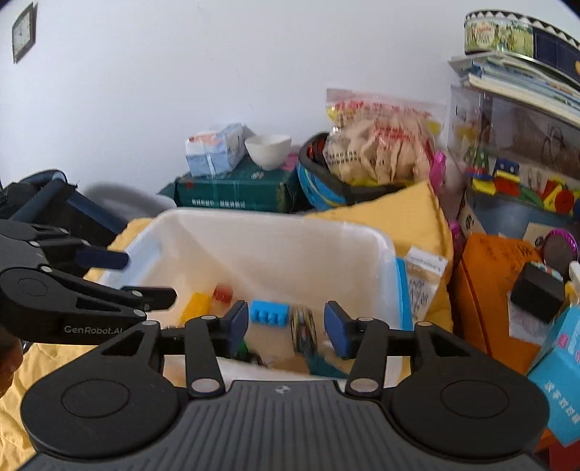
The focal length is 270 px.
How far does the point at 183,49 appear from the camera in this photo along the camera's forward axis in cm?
54.1

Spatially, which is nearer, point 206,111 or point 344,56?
point 344,56

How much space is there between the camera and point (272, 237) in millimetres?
301

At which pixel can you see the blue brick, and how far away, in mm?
(270, 313), 326 mm

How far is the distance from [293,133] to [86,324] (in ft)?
2.046

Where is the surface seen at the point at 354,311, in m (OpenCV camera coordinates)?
(0.082, 0.082, 0.320)

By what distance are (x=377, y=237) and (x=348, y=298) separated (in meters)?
0.096

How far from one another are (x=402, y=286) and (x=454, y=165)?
40.9 cm

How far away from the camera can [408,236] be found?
0.356 meters

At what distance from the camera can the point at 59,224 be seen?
2.318ft

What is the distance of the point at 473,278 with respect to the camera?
0.319 metres

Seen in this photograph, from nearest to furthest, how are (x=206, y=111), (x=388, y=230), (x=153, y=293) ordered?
(x=153, y=293), (x=388, y=230), (x=206, y=111)

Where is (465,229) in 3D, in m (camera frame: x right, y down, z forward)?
(0.387, -0.034, 0.498)

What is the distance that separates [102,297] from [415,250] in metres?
0.294

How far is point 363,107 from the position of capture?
0.489 m

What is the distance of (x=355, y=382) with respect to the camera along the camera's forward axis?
59 mm

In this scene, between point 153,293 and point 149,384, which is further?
point 153,293

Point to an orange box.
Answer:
(489, 275)

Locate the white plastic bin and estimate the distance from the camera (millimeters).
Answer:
(253, 217), 295 millimeters

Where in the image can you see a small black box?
(536, 290)

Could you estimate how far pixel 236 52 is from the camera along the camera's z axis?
530 millimetres
